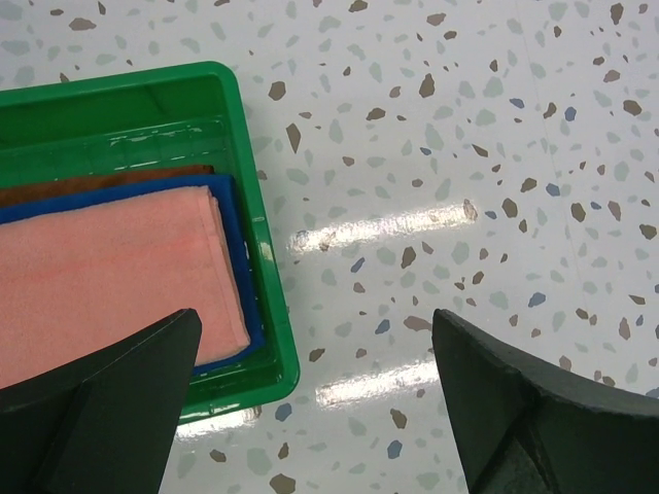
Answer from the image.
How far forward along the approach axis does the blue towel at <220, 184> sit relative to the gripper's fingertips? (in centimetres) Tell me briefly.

The blue towel at <220, 184>: 15.8 cm.

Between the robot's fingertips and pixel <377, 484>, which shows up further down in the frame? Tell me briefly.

In the frame, pixel <377, 484> appears further down.

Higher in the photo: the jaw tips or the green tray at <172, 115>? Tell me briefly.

The green tray at <172, 115> is higher in the photo.

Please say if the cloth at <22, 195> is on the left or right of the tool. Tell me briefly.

Easy: left.

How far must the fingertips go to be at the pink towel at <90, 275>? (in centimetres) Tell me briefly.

approx 20.1 cm

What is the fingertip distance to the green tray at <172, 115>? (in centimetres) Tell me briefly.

25.9 cm, roughly.

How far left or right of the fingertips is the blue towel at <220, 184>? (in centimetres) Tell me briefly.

That's 7.8 cm to the left.

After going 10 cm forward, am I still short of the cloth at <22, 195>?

yep

